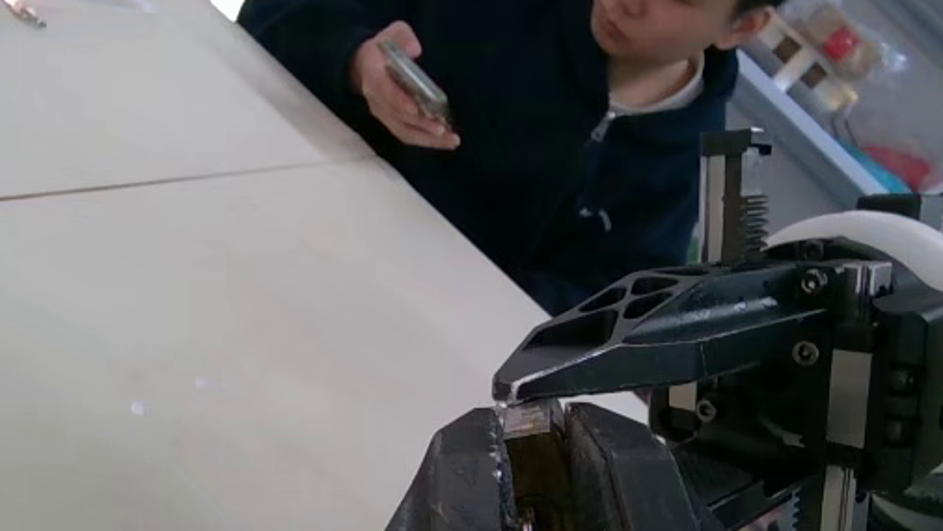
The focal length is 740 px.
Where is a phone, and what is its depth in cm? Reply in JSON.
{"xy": [414, 84], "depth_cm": 64.1}
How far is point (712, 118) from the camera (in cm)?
79.6
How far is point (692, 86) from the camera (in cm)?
77.8
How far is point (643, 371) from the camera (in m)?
0.116
